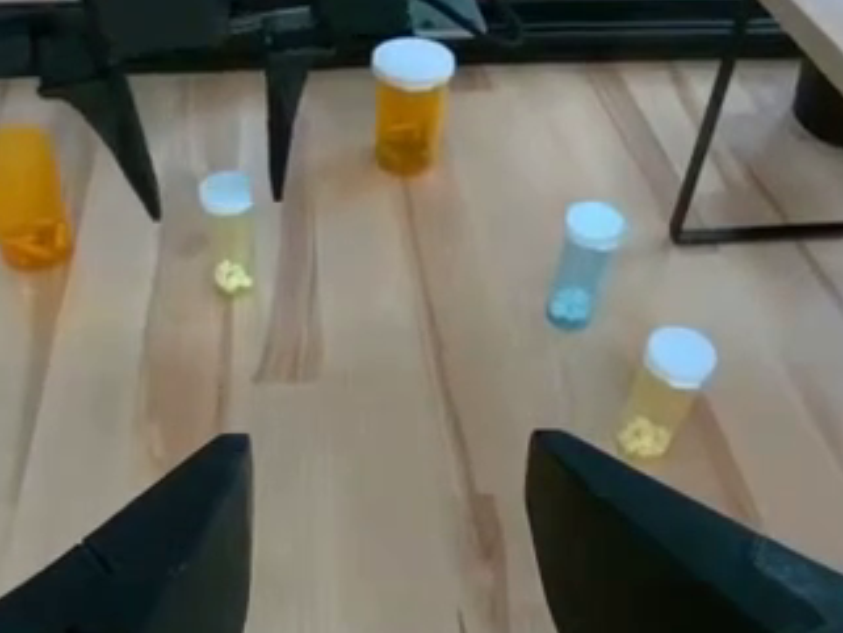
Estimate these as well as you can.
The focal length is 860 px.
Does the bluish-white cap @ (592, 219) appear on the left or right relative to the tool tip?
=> right
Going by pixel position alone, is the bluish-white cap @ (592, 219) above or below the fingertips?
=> above
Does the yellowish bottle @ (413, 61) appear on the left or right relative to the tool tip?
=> right
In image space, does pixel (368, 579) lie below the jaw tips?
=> yes
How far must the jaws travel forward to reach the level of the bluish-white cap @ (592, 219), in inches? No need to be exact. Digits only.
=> 11
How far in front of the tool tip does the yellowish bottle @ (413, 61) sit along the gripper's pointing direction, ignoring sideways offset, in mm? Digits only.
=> 402
